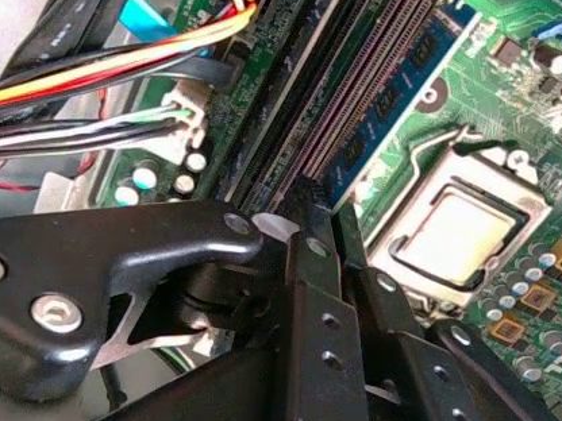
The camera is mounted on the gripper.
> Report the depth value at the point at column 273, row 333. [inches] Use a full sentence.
The point at column 273, row 333 lies at roughly 3.7 in from the camera.
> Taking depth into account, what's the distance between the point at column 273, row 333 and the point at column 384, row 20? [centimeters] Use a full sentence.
The point at column 273, row 333 and the point at column 384, row 20 sit about 10.2 cm from each other.
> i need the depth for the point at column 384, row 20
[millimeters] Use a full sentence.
The distance between the lens and the point at column 384, row 20 is 156 mm.
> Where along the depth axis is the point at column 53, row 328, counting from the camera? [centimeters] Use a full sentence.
The camera is separated from the point at column 53, row 328 by 6.9 cm.
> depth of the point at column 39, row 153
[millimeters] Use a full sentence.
The camera sees the point at column 39, row 153 at a depth of 129 mm.
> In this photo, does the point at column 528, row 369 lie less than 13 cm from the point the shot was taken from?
no
